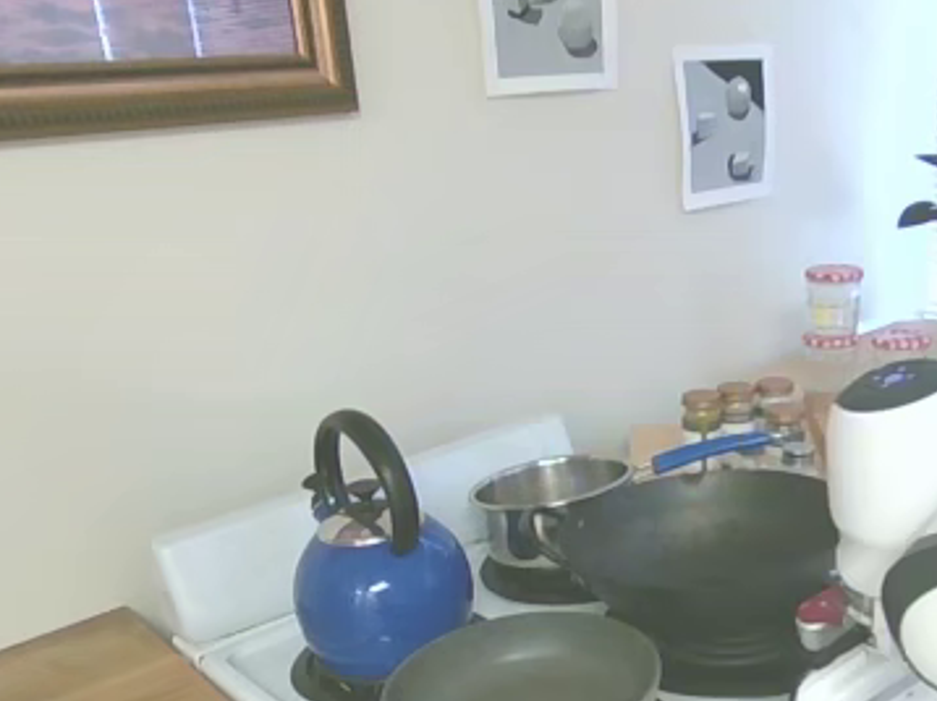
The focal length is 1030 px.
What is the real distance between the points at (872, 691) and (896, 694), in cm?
2.1
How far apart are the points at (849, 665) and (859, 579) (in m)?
0.059
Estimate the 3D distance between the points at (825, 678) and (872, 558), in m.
0.085
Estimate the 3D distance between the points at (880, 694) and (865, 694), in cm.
1.9
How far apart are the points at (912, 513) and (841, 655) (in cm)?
11.1
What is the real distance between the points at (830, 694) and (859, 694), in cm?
2.4
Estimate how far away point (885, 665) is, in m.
0.655
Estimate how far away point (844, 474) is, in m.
0.602
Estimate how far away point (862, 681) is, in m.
0.648
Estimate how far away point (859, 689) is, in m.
0.648
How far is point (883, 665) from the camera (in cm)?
65.4
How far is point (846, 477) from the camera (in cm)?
60.1
